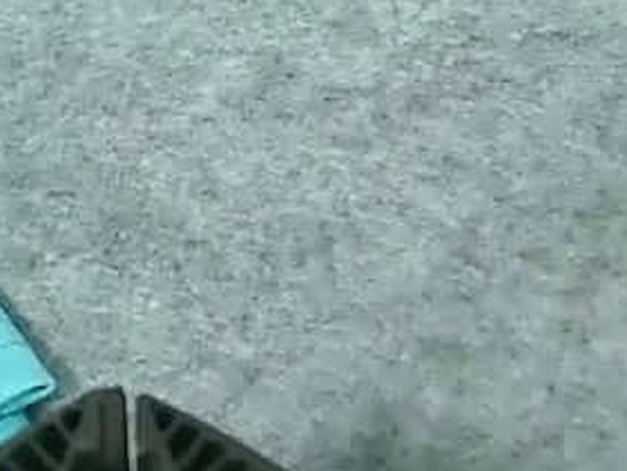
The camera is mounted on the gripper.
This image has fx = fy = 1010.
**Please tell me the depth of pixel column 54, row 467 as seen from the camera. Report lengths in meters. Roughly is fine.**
roughly 0.11 m

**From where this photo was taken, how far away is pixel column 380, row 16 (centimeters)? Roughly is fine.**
roughly 20 cm

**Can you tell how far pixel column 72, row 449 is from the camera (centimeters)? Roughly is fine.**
roughly 12 cm

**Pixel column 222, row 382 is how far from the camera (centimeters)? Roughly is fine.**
roughly 17 cm

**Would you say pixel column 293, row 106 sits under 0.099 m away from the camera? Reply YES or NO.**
NO

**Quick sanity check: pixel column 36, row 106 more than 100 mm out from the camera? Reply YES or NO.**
YES

